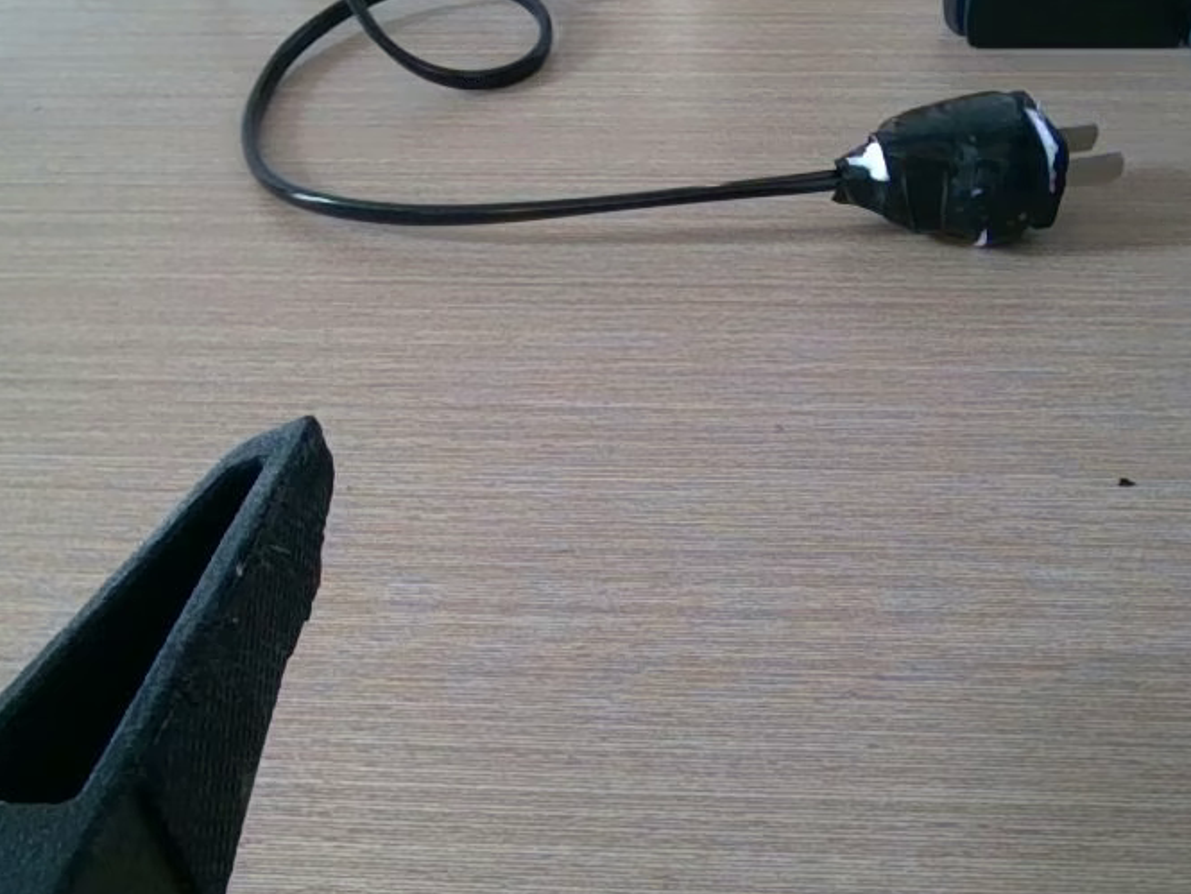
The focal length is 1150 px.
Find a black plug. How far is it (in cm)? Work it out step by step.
Pixel: (959, 171)
Opposite edges: (837, 168), (1122, 168)
Span in the image = 1122 - 837 = 285 px
Actual span ≈ 6.0 cm
Depth = focal length × actual span / span in the image = 1150 × 6.0 / 285 = 24.2 cm
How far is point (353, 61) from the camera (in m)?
0.31
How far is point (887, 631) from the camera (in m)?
0.17
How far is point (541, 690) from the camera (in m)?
0.17
